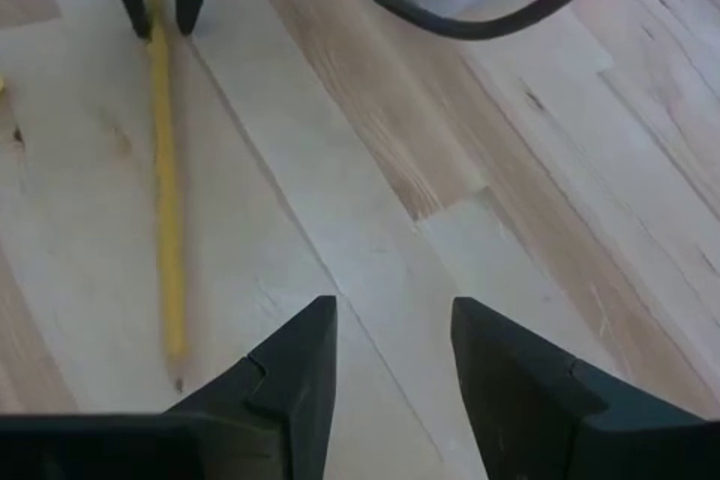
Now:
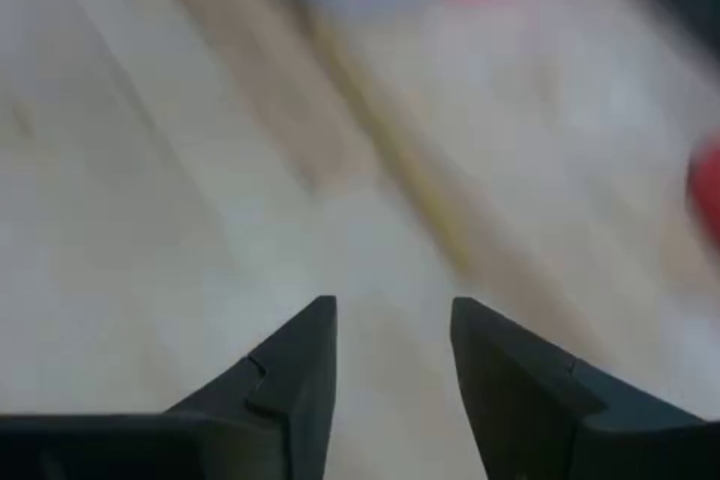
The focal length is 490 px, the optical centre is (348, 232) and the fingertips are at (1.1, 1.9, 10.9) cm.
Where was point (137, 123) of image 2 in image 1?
[237, 145]
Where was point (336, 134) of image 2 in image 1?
[436, 143]
